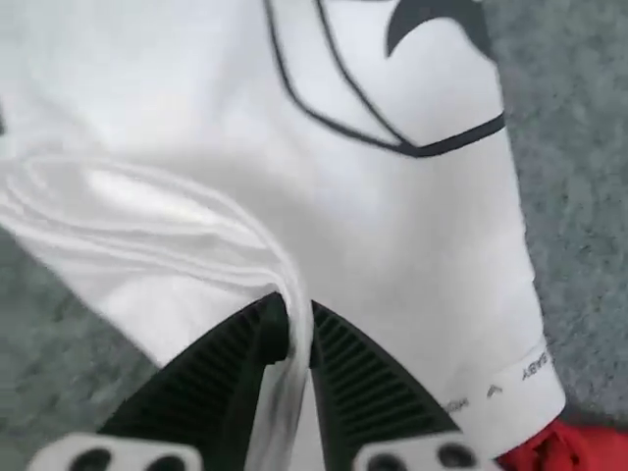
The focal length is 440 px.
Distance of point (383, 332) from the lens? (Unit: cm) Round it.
About 15 cm.

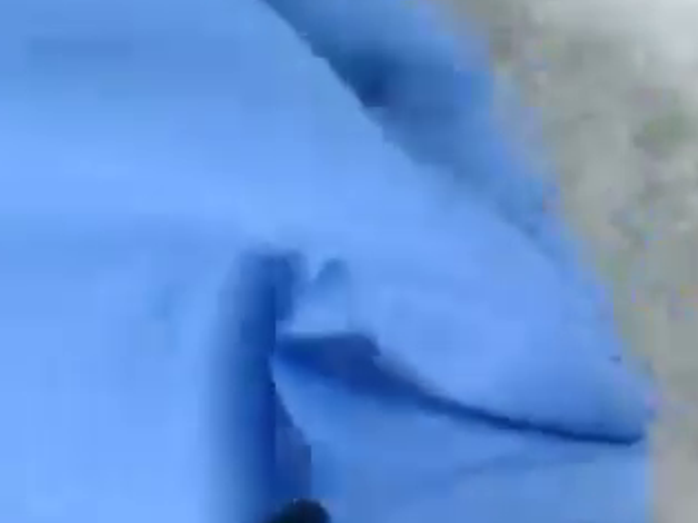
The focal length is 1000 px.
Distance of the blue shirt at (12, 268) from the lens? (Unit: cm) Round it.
About 13 cm.

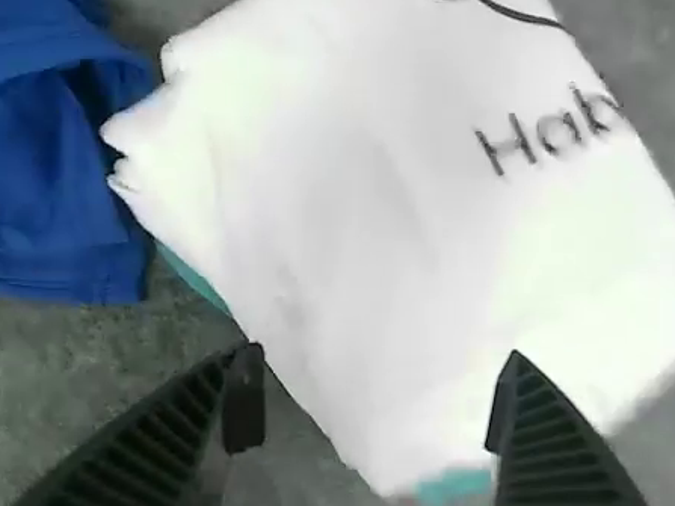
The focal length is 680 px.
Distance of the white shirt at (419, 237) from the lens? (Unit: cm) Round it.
About 22 cm.

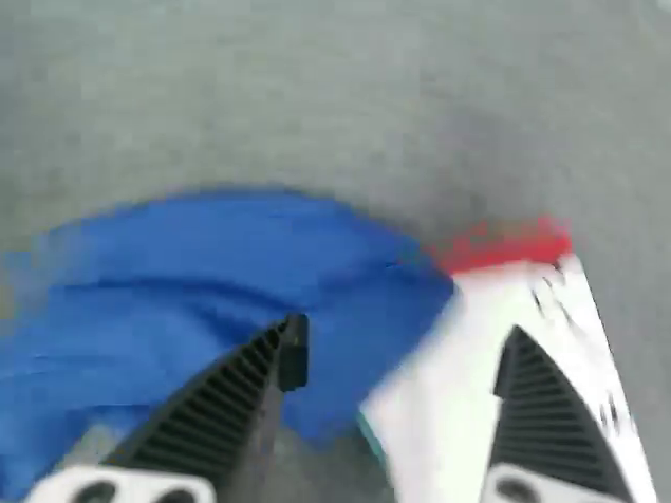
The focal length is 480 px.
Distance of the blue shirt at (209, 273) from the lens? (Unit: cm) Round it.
About 31 cm.

